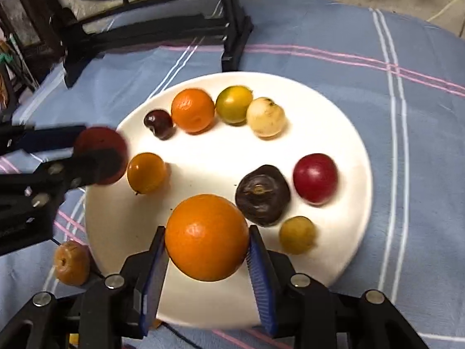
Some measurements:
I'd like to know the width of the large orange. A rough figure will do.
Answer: 4 centimeters
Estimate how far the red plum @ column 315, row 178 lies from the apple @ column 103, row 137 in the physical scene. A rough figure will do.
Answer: 15 centimeters
